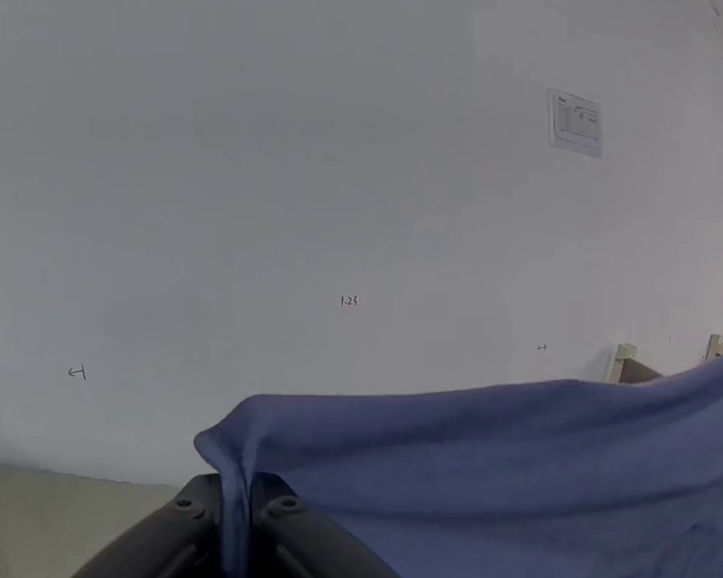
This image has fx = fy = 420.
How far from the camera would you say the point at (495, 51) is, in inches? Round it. 39 in
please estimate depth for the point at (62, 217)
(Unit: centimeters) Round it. 75 cm
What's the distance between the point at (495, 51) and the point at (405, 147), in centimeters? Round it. 39 cm
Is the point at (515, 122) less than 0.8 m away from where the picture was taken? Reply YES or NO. NO
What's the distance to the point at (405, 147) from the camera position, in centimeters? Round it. 95 cm
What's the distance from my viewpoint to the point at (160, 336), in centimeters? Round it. 87 cm
